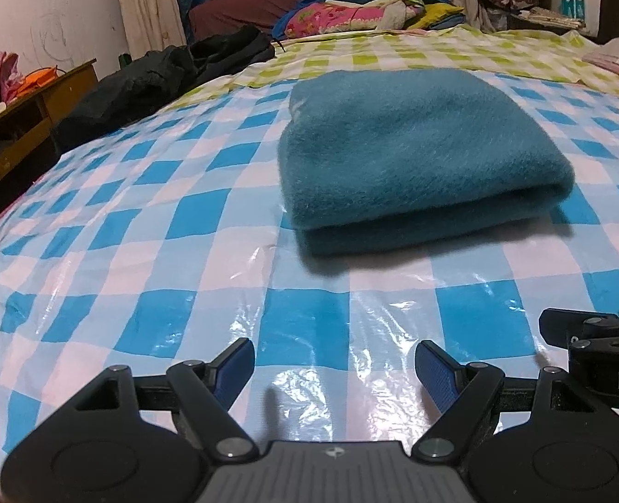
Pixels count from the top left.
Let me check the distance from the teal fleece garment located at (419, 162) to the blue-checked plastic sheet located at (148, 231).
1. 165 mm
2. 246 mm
2
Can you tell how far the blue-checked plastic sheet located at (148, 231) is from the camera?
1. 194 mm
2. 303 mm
2
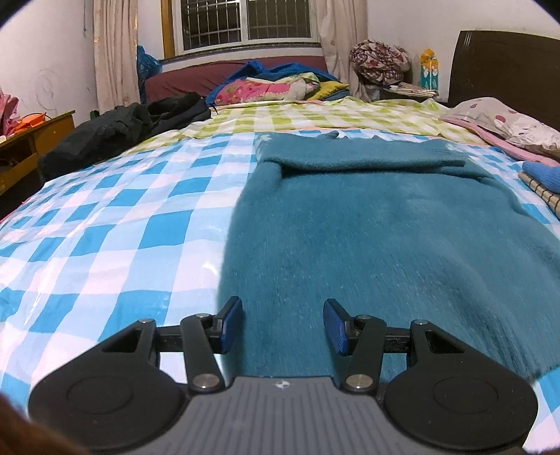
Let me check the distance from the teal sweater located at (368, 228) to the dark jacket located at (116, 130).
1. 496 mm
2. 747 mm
2
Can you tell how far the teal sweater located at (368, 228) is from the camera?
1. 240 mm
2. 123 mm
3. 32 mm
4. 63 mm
1
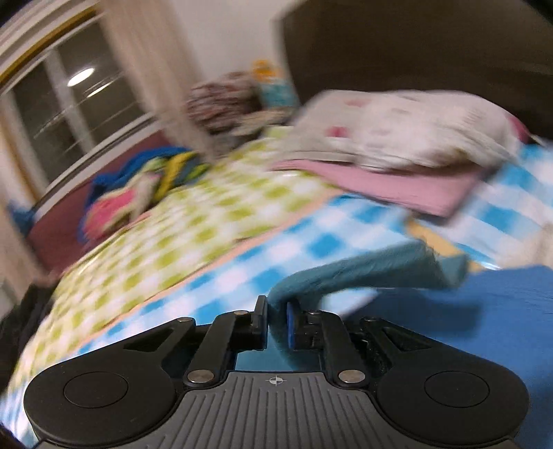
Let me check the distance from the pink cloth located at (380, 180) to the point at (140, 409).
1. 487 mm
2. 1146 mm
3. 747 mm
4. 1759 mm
1
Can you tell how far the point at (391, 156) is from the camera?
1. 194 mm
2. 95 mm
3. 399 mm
3
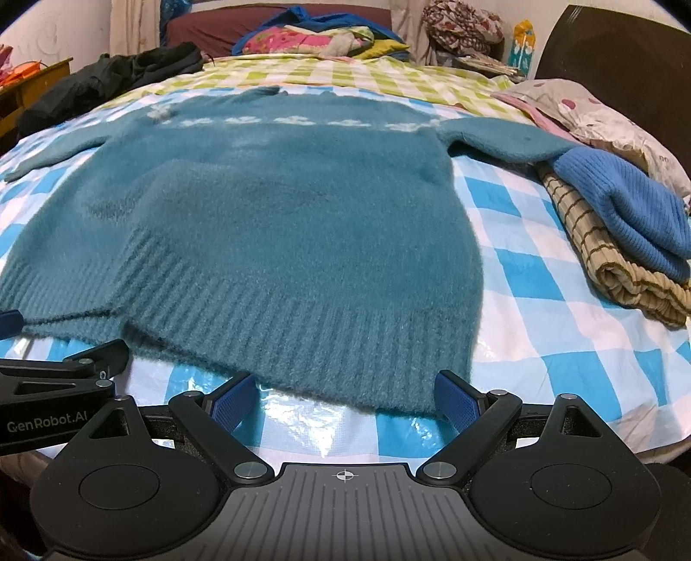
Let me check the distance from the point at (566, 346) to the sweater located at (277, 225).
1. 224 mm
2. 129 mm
1
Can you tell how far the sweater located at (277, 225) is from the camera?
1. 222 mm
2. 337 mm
1
